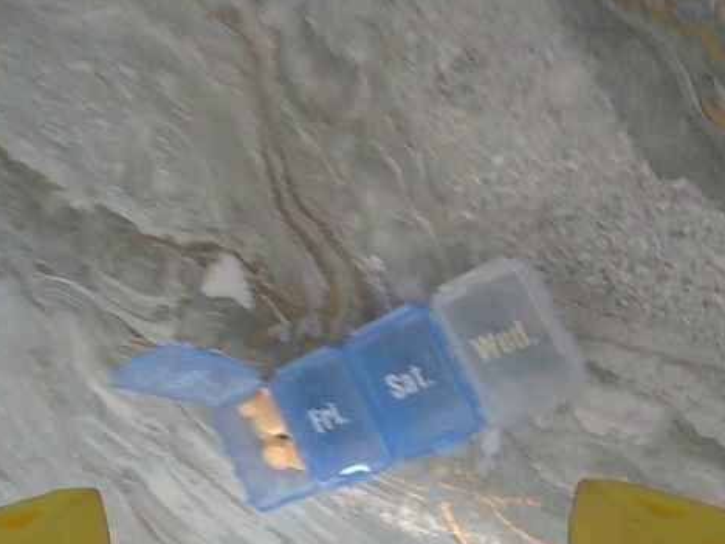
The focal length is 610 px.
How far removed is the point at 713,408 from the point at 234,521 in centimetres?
16.6

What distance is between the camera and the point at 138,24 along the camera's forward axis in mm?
221

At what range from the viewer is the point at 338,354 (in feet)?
0.58

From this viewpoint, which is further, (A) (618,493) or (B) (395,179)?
(B) (395,179)

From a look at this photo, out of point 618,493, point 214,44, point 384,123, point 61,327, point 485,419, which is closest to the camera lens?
point 618,493

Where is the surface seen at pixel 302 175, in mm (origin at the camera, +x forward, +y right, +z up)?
(202, -20, 32)

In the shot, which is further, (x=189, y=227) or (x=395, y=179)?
(x=189, y=227)

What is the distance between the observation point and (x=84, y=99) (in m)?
0.23

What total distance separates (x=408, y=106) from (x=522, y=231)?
51mm

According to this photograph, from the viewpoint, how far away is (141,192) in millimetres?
228

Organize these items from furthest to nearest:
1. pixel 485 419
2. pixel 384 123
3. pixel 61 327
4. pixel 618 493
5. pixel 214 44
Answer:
pixel 61 327 > pixel 214 44 > pixel 384 123 > pixel 485 419 > pixel 618 493

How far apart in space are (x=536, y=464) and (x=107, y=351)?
0.17m

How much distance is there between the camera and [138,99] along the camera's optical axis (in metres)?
0.22

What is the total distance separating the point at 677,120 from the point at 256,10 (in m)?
0.13

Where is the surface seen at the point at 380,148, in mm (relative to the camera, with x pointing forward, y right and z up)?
(191, 5, 39)

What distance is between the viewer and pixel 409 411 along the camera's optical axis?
17.0cm

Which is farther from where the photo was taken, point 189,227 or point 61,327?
point 61,327

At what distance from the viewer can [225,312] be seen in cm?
21.9

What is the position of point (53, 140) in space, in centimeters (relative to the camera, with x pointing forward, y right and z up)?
(24.3, -12.7, 5.4)

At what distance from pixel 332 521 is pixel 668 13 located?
7.26 inches

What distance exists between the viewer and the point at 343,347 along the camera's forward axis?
17.8cm

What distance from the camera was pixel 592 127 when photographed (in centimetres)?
16.7

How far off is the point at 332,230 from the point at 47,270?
13.6 centimetres
